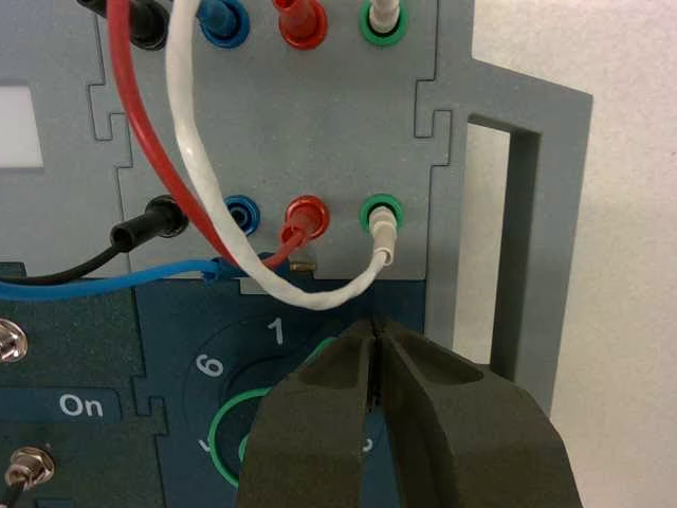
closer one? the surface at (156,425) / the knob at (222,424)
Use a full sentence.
Weighing the surface at (156,425) against the knob at (222,424) for camera distance, the nearer is the knob at (222,424).

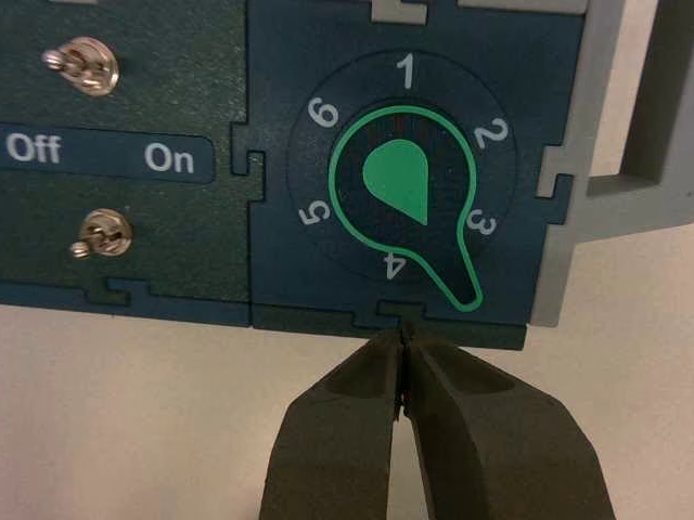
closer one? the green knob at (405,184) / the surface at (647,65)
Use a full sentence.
Weighing the green knob at (405,184) against the surface at (647,65) for camera distance, the nearer is the green knob at (405,184).

